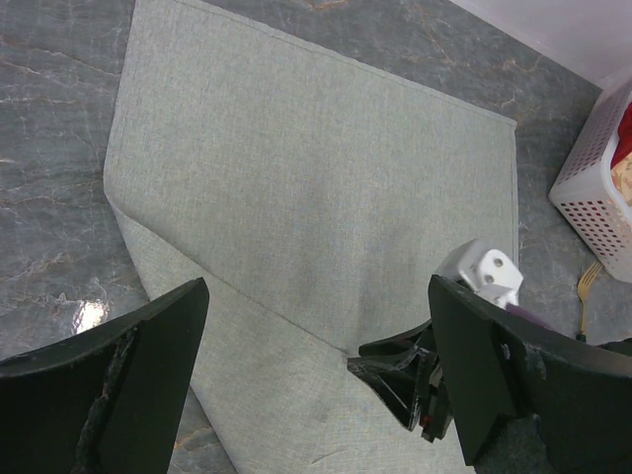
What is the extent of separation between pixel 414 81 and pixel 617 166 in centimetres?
33.6

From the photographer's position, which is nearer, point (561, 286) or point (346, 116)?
point (346, 116)

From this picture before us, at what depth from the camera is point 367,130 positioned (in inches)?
17.60

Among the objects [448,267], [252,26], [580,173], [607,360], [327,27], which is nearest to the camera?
[607,360]

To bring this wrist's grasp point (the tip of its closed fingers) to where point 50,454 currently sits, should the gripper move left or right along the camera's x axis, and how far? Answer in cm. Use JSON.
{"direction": "left", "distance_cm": 4.6}

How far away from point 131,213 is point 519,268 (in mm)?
474

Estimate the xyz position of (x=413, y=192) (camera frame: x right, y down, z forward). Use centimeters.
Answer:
(10.9, -5.5, 46.1)

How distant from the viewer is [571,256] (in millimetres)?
571

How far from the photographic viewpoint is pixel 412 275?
0.44m

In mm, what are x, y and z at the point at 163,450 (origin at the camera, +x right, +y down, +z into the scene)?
(-45, 60, 108)

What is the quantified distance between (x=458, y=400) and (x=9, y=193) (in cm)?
34.6

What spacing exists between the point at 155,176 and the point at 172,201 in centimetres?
2.7

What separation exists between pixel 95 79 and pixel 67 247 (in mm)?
148

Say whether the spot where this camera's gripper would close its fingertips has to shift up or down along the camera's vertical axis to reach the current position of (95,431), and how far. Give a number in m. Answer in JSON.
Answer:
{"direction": "down", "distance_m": 0.020}

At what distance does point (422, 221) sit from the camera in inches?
18.12

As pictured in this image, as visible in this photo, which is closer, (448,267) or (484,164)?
(448,267)

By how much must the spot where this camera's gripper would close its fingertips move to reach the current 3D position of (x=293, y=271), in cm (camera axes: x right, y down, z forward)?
(-2.6, 1.4, 23.5)

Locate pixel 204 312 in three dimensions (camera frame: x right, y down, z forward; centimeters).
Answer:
(-4.4, 2.8, 14.6)

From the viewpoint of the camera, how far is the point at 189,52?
37.2 cm

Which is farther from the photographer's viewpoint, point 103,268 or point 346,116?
point 346,116

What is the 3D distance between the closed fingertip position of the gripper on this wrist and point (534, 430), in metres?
0.09

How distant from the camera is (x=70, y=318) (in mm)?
300

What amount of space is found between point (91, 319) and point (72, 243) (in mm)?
63

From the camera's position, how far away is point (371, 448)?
0.39 meters

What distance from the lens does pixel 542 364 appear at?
2.87 inches

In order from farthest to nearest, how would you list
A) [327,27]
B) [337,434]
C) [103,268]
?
[327,27] > [337,434] > [103,268]

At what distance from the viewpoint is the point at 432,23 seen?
520 millimetres
